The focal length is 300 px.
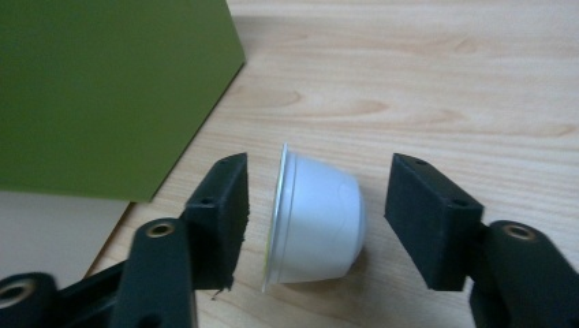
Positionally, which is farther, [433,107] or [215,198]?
[433,107]

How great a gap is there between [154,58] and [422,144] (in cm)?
13.6

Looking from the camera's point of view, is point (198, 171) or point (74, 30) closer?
point (74, 30)

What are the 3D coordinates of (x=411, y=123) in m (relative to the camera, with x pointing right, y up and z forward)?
(0.064, 0.021, 0.154)

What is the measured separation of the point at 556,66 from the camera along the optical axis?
158 millimetres

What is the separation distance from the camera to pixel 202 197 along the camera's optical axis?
7.4cm

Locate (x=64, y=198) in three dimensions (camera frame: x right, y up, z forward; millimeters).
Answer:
(-91, -14, 119)

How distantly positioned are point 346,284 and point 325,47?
15.8 cm

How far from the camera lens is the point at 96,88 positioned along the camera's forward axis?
0.118m

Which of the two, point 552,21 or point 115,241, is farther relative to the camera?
point 552,21

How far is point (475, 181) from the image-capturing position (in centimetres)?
12.9

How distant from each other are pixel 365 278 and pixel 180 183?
104 mm

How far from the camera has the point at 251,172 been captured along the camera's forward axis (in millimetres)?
155

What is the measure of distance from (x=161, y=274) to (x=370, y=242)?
0.293ft

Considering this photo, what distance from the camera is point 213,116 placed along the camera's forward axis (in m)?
0.186

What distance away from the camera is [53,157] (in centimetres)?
10.9

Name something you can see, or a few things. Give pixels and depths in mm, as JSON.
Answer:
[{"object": "white capsule", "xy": [317, 222], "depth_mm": 81}]

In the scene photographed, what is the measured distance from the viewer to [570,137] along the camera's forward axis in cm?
13.3
